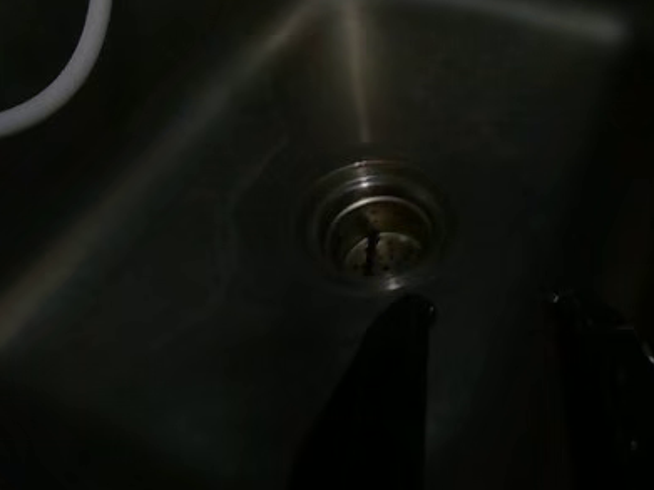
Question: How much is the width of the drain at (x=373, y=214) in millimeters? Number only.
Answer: 87

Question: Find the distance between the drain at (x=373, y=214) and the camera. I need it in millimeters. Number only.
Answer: 430

